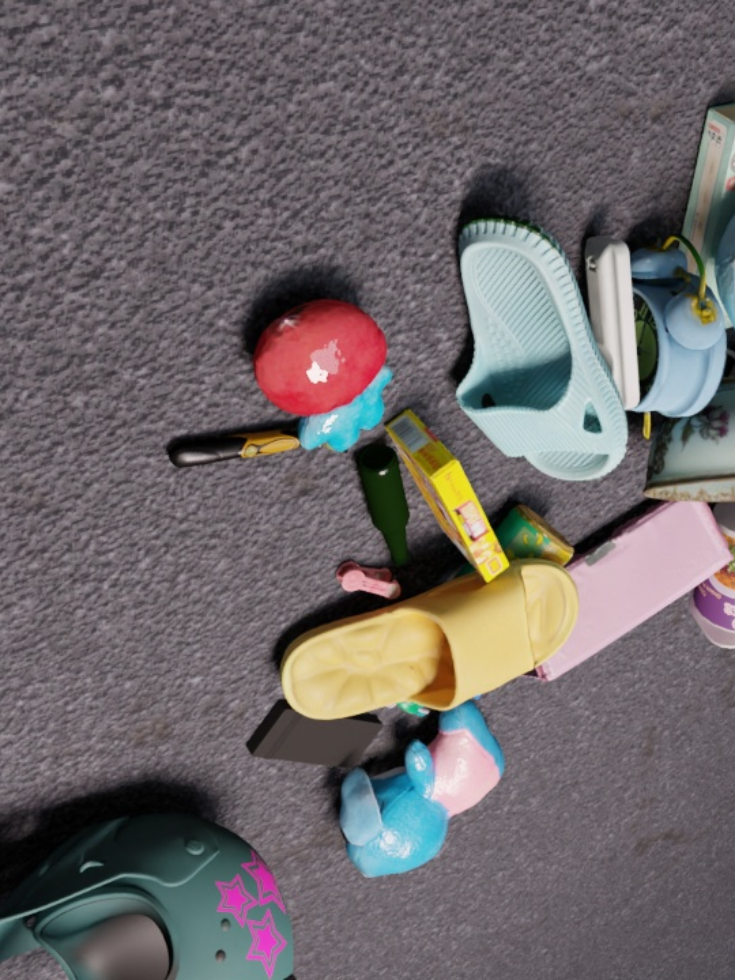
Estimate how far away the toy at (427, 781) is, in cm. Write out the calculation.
Edge pixels: (346, 852), (502, 751)
Real span ≈ 18.5 cm
Span in pixels = √((502 - 346)² + (852 - 751)²) = 186 px
Focal length ≈ 1250 px
Depth = focal length × real span / span in pixels = 1250 × 18.5 / 186 = 124.3 cm
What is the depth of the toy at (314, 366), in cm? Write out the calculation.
Edge pixels: (331, 298), (331, 450)
Real span ≈ 10.5 cm
Span in pixels = 450 - 298 = 152 px
Depth = focal length × real span / span in pixels = 1250 × 10.5 / 152 = 86.3 cm
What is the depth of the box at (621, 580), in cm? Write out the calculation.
Edge pixels: (534, 672), (726, 543)
Real span ≈ 23.3 cm
Span in pixels = √((726 - 534)² + (672 - 543)²) = 231 px
Depth = focal length × real span / span in pixels = 1250 × 23.3 / 231 = 126.1 cm
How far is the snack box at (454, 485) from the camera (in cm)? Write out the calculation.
Edge pixels: (401, 412), (499, 575)
Real span ≈ 15.2 cm
Span in pixels = √((499 - 401)² + (575 - 412)²) = 190 px
Depth = focal length × real span / span in pixels = 1250 × 15.2 / 190 = 100.0 cm
